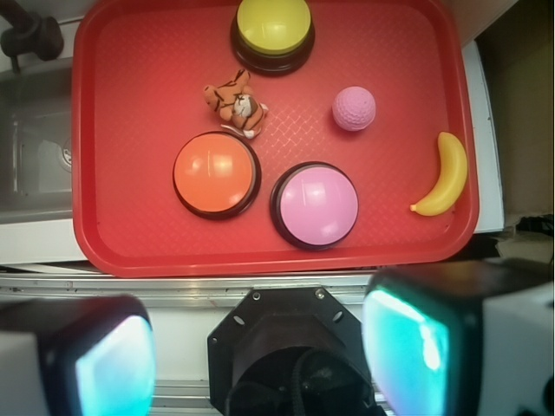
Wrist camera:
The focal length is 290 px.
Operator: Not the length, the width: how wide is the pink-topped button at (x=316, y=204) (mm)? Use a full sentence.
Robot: From the image, the width of the pink-topped button at (x=316, y=204) is estimated at 83 millimetres.
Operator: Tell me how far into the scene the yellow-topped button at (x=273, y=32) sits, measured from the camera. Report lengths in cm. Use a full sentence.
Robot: The distance between the lens and the yellow-topped button at (x=273, y=32) is 26.6 centimetres.
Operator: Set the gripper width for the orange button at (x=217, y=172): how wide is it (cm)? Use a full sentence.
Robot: The true width of the orange button at (x=217, y=172) is 8.1 centimetres.
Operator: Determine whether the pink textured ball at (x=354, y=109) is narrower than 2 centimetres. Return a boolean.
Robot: false
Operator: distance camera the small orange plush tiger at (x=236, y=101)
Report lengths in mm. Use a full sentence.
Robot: The small orange plush tiger at (x=236, y=101) is at a depth of 267 millimetres.
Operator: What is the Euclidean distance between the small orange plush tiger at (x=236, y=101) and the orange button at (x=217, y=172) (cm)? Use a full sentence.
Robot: A string stretched from the small orange plush tiger at (x=236, y=101) to the orange button at (x=217, y=172) would measure 7.0 centimetres.
